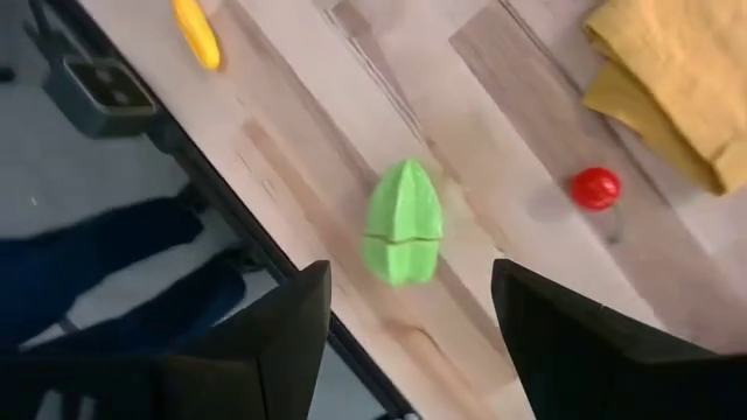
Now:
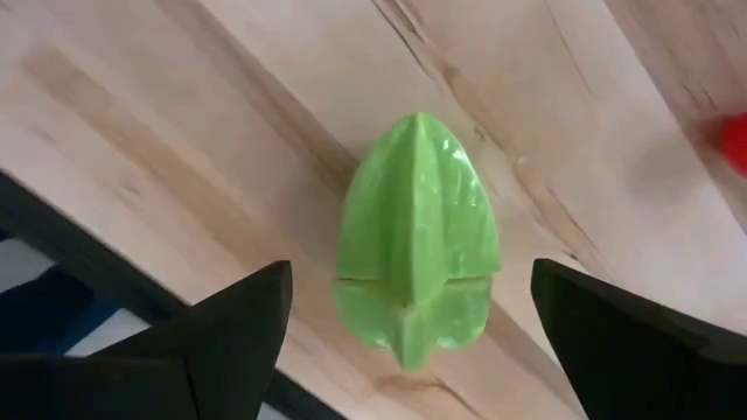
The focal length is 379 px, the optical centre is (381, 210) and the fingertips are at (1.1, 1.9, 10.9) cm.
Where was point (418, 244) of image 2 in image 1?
[398, 216]
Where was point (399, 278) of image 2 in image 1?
[390, 229]
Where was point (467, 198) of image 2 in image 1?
[426, 197]
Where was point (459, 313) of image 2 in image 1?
[419, 257]
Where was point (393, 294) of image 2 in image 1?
[387, 238]
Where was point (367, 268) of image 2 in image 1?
[377, 228]
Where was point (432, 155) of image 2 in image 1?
[411, 176]
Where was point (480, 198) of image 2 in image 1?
[433, 198]
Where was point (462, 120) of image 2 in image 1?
[436, 166]
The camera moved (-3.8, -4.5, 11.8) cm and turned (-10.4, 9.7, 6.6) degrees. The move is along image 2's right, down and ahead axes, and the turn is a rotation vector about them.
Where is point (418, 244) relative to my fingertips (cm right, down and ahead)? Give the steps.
Match in image 1: (398, 216)
Lens distortion: small
Without the rotation = (398, 216) rotated by (10.4, -9.7, -6.6) degrees = (330, 148)
Disparity in y = 148 − 244 = -96 px
Pixels from centre = 148 − 210 = -62 px
Depth = (focal length × move down − pixels from centre × move ahead) / disparity = (379 × (-4.5) − (-62) × 11.8) / (-96) = (-1705.5 − (-731.6)) / (-96) = -973.9 / (-96) = 10.1 cm
Right of the camera = (x − centre x) × depth / focal length = (418 − 381) × 10.1 / 379 = 1.0 cm
Down from the camera = (y − centre y) × depth / focal length = (244 − 210) × 10.1 / 379 = 0.9 cm
Offset = (right, down, depth) − fingertips = (1.0, 0.9, 10.1) − (1.1, 1.9, 10.9) = (-0.1, -1.0, -0.8) cm
Between the fingers? maybe
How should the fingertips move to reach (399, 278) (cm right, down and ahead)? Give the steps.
Match in image 1: (390, 229)
Lens distortion: small
Without the rotation = (390, 229) rotated by (10.4, -9.7, -6.6) degrees = (323, 162)
Disparity in y = 162 − 278 = -116 px
Pixels from centre = 162 − 210 = -48 px
Depth = (focal length × move down − pixels from centre × move ahead) / disparity = (379 × (-4.5) − (-48) × 11.8) / (-116) = (-1705.5 − (-566.4)) / (-116) = -1139.1 / (-116) = 9.8 cm
Right of the camera = (x − centre x) × depth / focal length = (399 − 381) × 9.8 / 379 = 0.5 cm
Down from the camera = (y − centre y) × depth / focal length = (278 − 210) × 9.8 / 379 = 1.8 cm
Offset = (right, down, depth) − fingertips = (0.5, 1.8, 9.8) − (1.1, 1.9, 10.9) = (-0.6, -0.1, -1.1) cm
Between the fingers? yes
